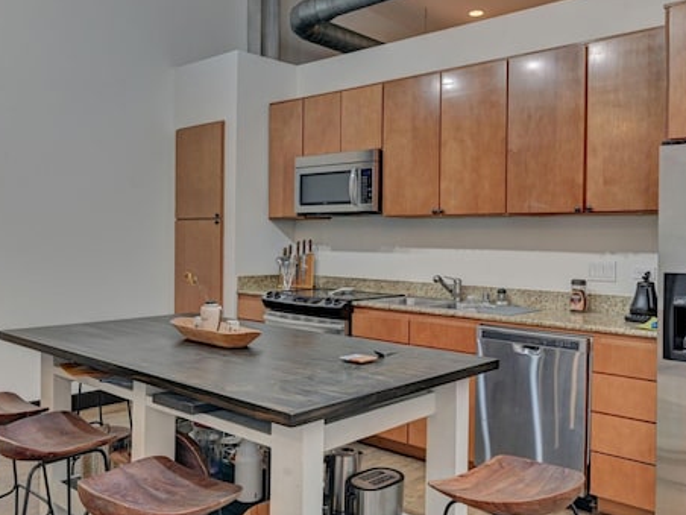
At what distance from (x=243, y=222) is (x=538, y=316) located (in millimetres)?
2257

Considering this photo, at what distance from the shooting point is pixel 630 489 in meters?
2.94

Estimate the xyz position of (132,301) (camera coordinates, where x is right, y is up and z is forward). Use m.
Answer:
(-1.57, -0.33, 4.81)

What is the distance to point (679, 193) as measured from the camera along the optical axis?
270cm

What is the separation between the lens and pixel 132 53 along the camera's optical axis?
4.74 meters

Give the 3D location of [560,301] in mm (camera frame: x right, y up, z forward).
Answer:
(1252, -253, 3808)

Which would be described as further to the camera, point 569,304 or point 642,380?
point 569,304

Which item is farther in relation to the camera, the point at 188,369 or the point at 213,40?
the point at 213,40

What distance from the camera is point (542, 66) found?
3522 mm

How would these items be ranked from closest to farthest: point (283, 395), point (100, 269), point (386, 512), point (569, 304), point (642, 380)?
point (283, 395) < point (386, 512) < point (642, 380) < point (569, 304) < point (100, 269)

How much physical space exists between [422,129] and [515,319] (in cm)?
139

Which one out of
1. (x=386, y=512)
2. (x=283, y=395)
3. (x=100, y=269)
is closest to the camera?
(x=283, y=395)

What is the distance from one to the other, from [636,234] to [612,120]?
2.13 feet

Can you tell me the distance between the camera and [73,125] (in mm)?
4427

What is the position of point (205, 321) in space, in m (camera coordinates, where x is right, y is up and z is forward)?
(-0.54, -0.25, 2.55)

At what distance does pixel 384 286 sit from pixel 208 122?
177cm

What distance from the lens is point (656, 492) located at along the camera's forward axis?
2.80 meters

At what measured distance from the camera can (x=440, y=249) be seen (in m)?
4.38

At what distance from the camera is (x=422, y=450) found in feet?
12.2

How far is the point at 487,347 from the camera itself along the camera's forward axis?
11.1 ft

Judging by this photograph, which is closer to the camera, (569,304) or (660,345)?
(660,345)

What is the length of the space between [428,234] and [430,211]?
1.36 ft

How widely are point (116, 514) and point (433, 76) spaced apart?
10.4ft
